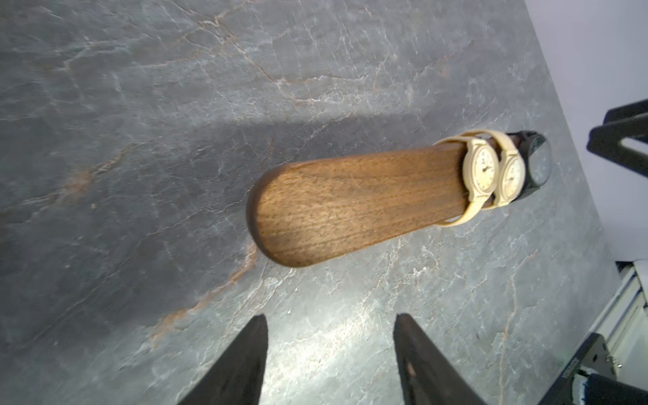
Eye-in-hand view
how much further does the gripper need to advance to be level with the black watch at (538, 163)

114 mm forward.

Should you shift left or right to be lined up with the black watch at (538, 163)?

Going by the photo, right.

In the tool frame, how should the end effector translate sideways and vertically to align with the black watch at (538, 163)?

The gripper should go 171 mm right and 29 mm up.

